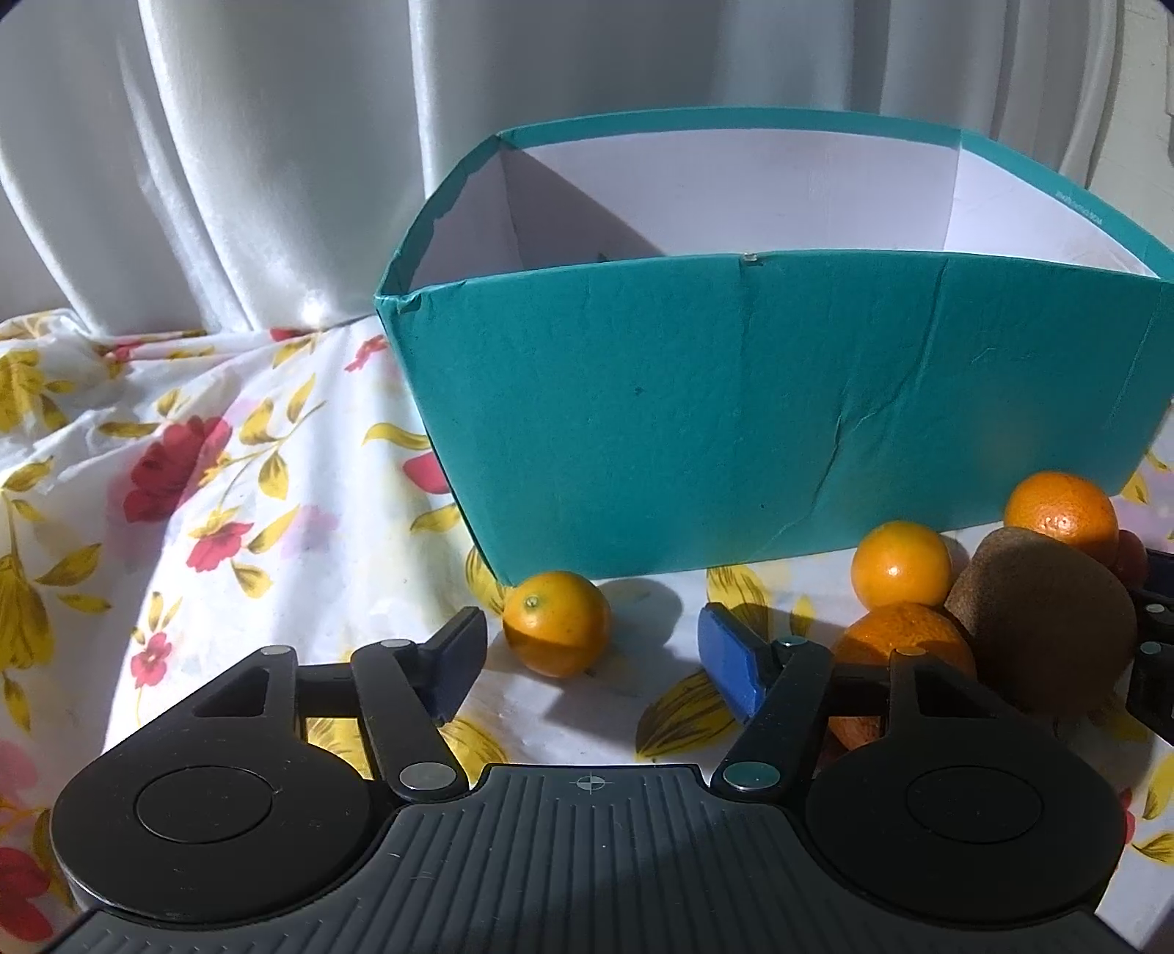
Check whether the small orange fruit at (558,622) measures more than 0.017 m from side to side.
Yes
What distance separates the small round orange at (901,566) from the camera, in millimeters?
Around 137 mm
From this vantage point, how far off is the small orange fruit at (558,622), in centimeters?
Around 14.2 cm
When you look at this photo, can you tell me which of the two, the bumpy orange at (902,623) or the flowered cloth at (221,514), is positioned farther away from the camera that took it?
The flowered cloth
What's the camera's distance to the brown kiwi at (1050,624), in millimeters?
Around 103 mm
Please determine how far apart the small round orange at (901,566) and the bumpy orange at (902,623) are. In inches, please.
Around 0.9 in
